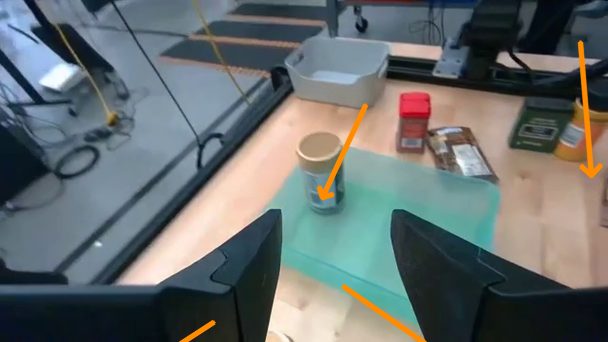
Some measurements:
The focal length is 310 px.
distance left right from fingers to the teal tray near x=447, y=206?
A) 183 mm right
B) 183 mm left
A

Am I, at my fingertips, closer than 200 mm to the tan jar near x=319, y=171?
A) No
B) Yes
A

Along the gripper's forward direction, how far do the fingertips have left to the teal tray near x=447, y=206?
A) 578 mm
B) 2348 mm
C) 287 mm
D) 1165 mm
C

